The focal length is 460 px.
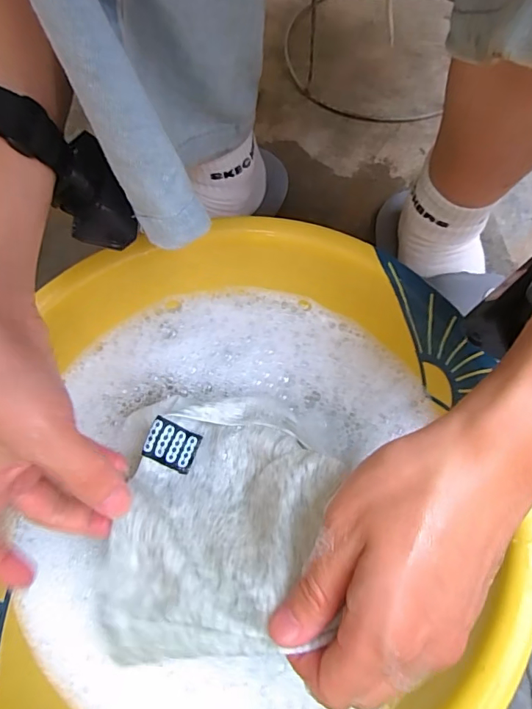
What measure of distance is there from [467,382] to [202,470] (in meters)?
0.19

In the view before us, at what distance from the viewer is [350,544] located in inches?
7.22

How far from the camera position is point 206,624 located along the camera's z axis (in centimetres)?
21.7

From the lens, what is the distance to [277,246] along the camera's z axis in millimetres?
357

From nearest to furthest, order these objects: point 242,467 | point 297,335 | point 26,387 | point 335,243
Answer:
point 26,387, point 242,467, point 335,243, point 297,335

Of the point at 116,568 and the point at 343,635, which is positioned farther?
the point at 116,568

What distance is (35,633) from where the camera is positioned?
0.973ft

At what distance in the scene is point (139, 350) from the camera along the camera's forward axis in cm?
37.9

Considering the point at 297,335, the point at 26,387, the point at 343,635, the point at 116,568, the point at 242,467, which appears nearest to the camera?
the point at 343,635

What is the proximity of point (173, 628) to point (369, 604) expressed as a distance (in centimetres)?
11.1

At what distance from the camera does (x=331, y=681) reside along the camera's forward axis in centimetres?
17.9

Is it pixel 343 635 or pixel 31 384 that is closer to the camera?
pixel 343 635

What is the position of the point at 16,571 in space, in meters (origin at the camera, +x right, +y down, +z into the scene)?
(-0.138, 0.120, 0.257)

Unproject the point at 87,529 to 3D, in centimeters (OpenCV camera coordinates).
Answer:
(-10.5, 10.3, 27.2)

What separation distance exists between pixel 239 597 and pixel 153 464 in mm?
115

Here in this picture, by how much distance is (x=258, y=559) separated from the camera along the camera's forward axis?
0.23m

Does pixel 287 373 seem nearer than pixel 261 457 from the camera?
No

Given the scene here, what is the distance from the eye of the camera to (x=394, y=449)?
0.631 feet

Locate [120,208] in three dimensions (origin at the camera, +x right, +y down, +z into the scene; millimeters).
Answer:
(-84, -84, 266)

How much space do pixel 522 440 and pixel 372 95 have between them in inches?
22.33

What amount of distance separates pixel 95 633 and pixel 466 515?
0.25m

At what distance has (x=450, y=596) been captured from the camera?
17.0 cm

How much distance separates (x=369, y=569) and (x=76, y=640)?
22.7cm
